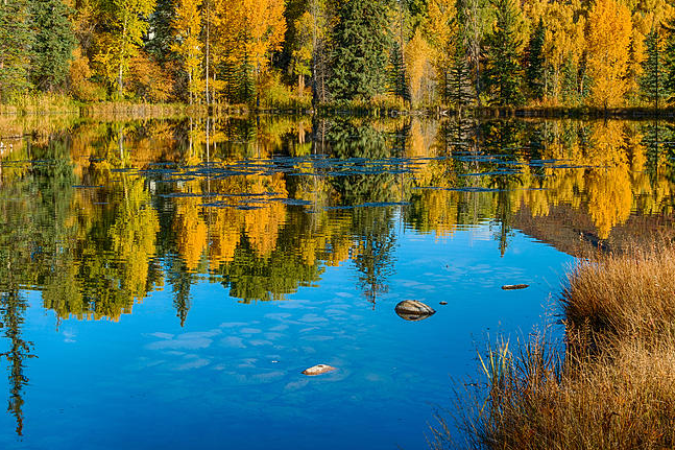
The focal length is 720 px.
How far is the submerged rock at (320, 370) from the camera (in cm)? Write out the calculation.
Edge pixels: (302, 373), (333, 366)
True size ≈ 28.9 cm
Size in the image = √((333 - 302)² + (373 - 366)²) = 32 px
Distance = focal length × true size / size in the image = 720 × 28.9 / 32 = 650.2 cm
